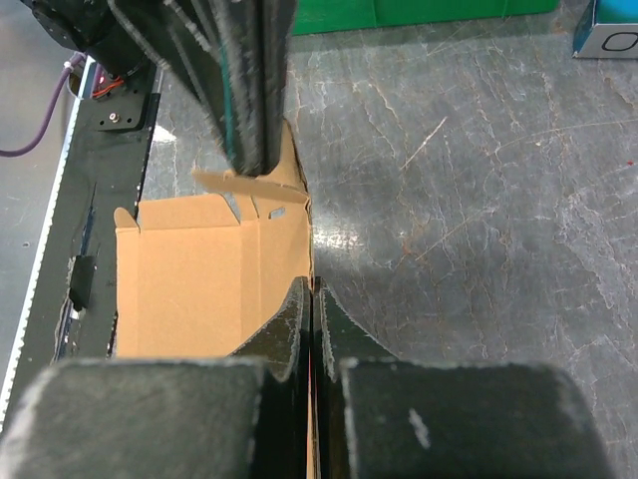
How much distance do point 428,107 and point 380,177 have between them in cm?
8.5

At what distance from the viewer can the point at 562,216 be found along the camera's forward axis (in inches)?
12.83

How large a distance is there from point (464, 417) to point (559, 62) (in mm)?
432

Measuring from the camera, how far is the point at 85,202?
0.456 metres

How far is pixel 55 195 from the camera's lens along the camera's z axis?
47.1cm

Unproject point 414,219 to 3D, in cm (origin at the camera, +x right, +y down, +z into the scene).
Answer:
(8.9, -1.9, 35.8)

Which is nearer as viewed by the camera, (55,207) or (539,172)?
(539,172)

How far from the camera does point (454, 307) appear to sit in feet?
1.083

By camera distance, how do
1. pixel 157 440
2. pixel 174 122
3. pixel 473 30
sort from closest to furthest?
pixel 157 440 → pixel 473 30 → pixel 174 122

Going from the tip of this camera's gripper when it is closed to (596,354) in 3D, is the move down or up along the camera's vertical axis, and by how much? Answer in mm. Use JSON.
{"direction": "down", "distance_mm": 70}

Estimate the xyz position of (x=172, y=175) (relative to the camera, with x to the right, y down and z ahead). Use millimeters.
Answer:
(-163, -73, 439)

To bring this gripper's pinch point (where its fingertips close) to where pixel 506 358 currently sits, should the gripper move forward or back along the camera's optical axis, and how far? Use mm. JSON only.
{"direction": "forward", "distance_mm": 161}

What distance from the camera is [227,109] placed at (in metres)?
0.114

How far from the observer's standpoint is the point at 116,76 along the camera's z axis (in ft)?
1.556

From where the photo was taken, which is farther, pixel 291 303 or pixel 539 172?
pixel 539 172

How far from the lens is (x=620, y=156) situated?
326 mm

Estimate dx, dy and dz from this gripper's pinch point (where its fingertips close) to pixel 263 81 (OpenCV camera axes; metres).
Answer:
(-0.014, -0.066, -0.033)

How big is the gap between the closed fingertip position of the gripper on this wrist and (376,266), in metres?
0.214

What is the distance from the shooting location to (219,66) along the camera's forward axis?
0.109 metres

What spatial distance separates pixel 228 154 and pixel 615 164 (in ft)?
1.142

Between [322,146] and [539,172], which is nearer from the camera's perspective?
[539,172]

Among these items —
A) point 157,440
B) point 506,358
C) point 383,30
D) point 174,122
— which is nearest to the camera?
point 157,440

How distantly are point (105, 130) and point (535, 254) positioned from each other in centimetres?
48.8

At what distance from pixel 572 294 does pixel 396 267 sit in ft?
0.464

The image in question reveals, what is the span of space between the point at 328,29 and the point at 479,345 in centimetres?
35.8

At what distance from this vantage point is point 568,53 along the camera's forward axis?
0.360 m

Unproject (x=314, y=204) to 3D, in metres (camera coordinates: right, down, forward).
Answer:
(-0.003, -0.036, 0.387)
